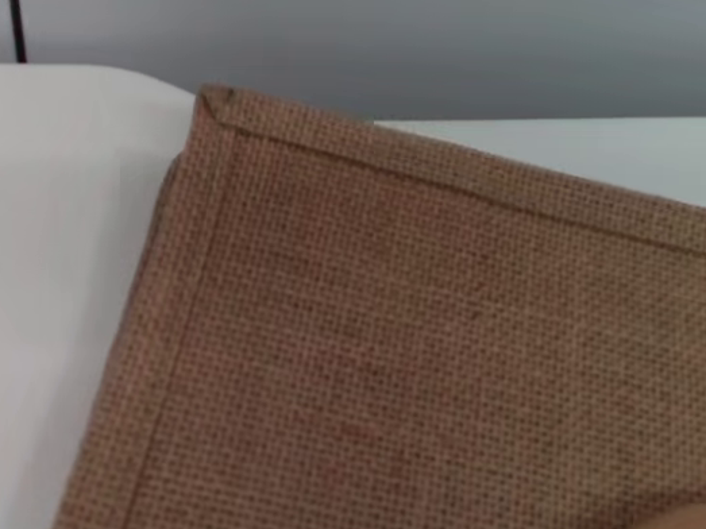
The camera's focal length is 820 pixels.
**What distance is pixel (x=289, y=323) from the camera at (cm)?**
About 19.4 centimetres from the camera.

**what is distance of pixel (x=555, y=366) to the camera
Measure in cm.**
The depth is 19.8 centimetres.

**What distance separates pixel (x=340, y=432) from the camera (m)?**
Depth: 0.185 metres.

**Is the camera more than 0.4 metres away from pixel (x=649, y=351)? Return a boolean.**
false

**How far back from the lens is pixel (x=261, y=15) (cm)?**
25.9 centimetres from the camera.

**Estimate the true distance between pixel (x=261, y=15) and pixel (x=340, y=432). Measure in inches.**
My estimate is 5.5 inches.

